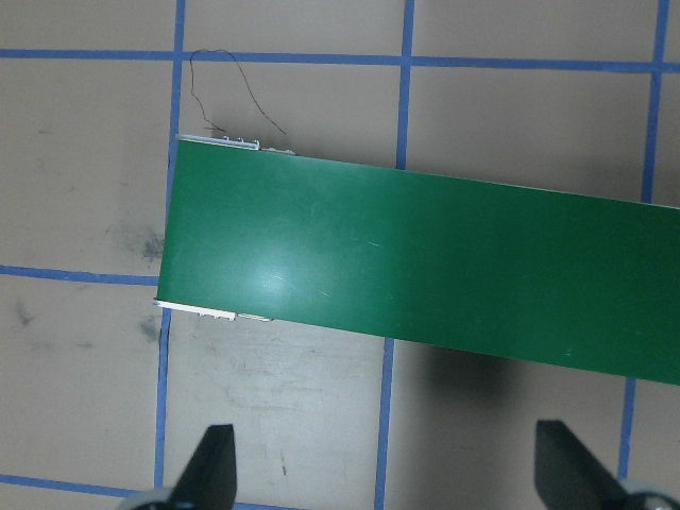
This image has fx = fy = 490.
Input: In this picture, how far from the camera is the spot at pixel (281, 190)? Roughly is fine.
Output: 18 in
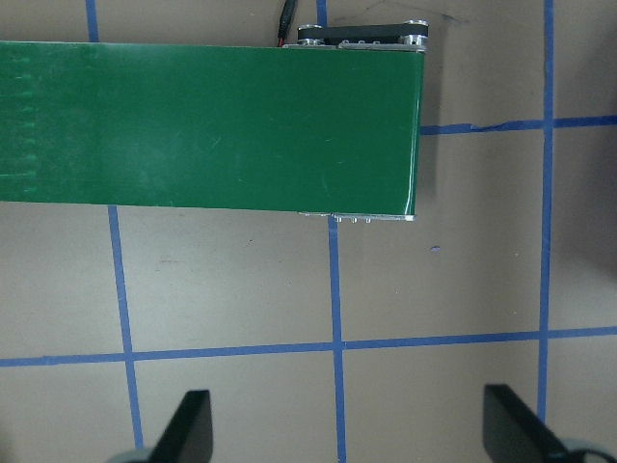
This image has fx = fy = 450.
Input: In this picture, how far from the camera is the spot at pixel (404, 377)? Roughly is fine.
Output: 21 in
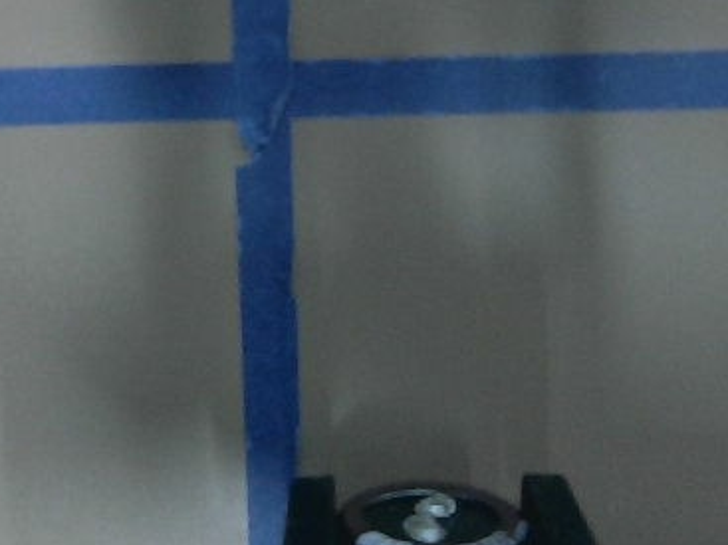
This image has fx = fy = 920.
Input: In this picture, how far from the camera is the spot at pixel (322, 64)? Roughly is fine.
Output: 6 in
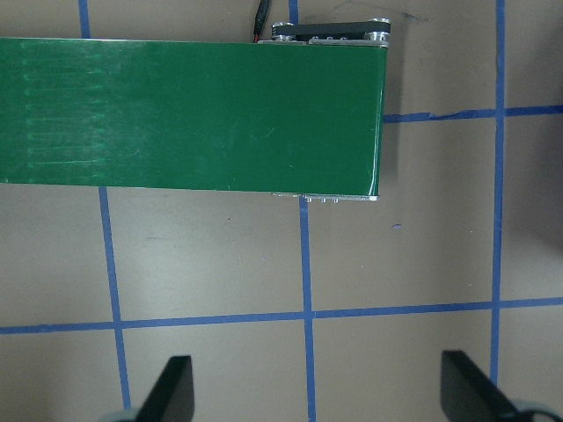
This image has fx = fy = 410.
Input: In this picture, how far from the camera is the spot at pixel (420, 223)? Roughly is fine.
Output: 20 in
